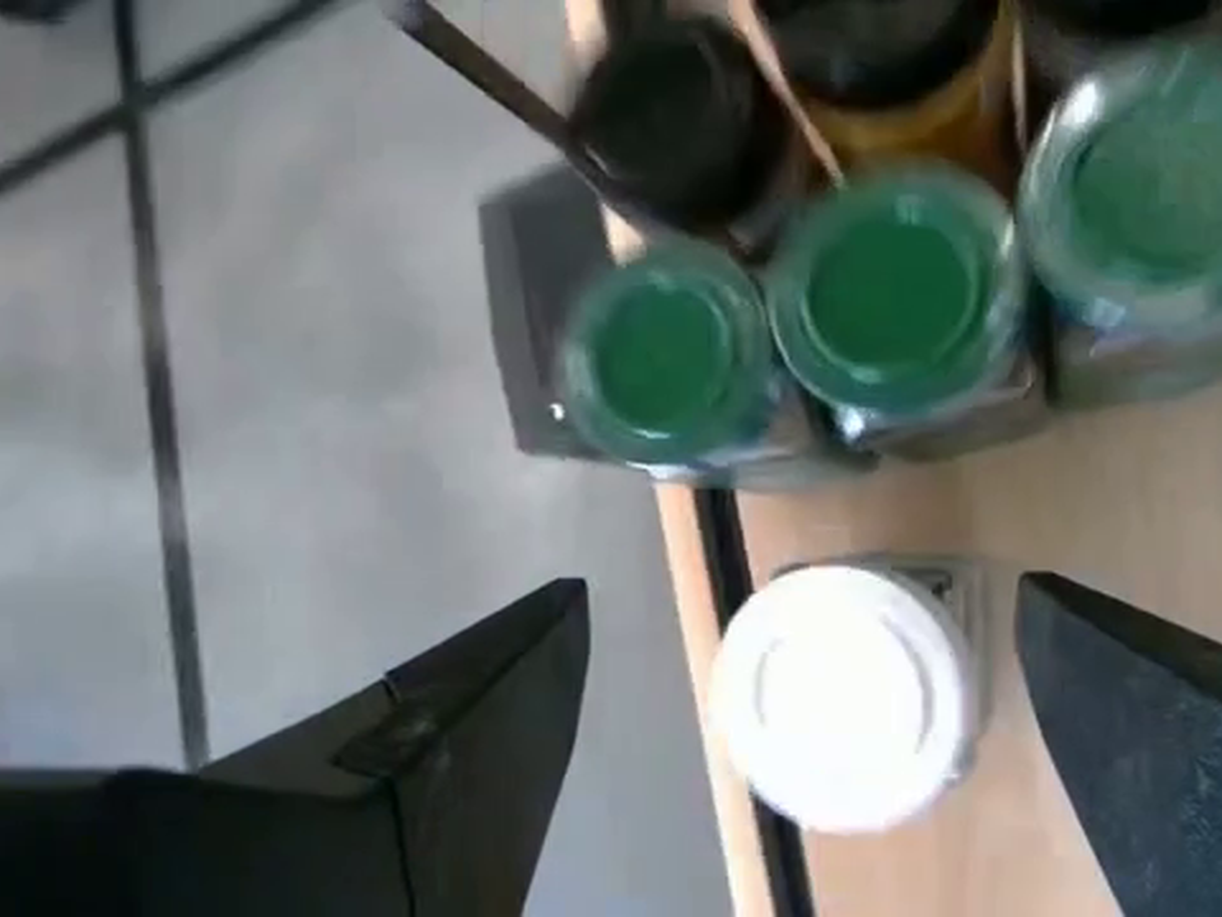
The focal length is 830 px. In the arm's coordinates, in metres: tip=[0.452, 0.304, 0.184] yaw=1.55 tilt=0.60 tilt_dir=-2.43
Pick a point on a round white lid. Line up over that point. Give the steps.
Round white lid: pixel (843, 694)
Where the gripper would land: (876, 593)
Error right in the picture ≈ -0.006 m
Error up in the picture ≈ -0.017 m
Picture right, in the arm's axes = (cos(yaw), sin(yaw)) = (cos(1.55), sin(1.55)) = (0.021, 1.000)
Picture up, in the arm's axes = (-sin(yaw), cos(yaw)) = (-1.000, 0.021)
Move = error right · picture right + error up · picture up = -0.006 · (0.021, 1.000) + (-0.017) · (-1.000, 0.021) = (0.017, -0.006) m
Goal = tip + move = (0.452, 0.304) + (0.017, -0.006) = (0.469, 0.298) m
Length of the move = √(0.017² + (-0.006)²) = 0.018 m
Lined up before the move (within 0.02 m)? 0.018 < 0.02, so yes
